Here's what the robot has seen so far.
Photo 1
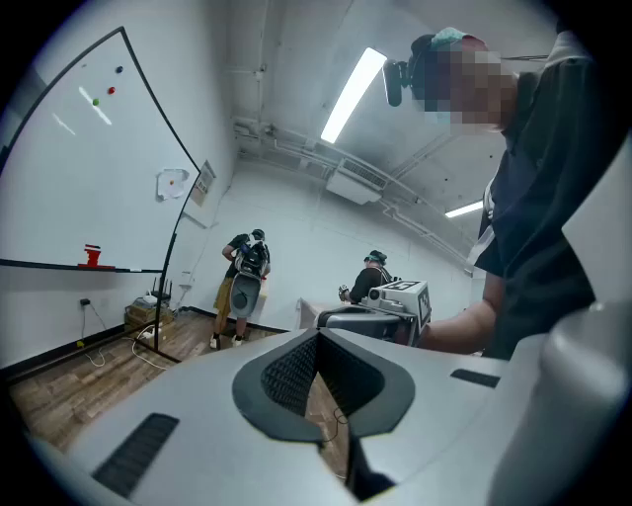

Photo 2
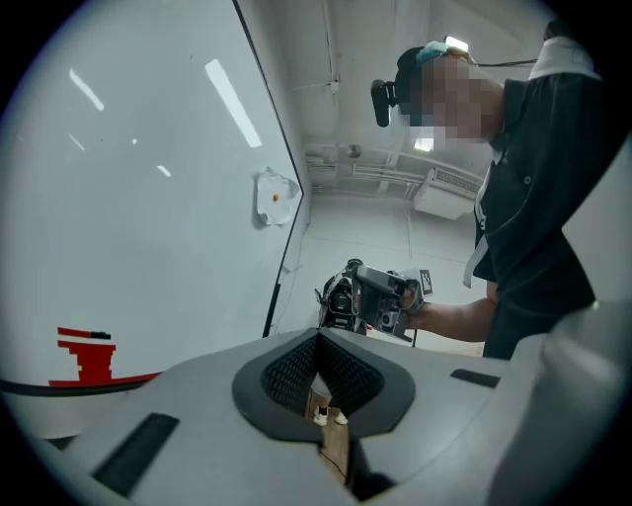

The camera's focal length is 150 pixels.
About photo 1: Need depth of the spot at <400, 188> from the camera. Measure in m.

2.74

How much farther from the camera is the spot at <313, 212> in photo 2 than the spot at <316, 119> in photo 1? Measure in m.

0.92

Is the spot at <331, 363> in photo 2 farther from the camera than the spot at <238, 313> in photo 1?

no

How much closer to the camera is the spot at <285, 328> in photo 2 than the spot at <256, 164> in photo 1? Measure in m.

0.64

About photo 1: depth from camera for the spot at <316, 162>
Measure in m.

2.51

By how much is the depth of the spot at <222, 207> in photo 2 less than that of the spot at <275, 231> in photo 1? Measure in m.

2.27

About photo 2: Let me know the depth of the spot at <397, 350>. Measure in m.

0.07

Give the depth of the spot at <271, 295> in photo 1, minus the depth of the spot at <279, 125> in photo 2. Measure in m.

1.99

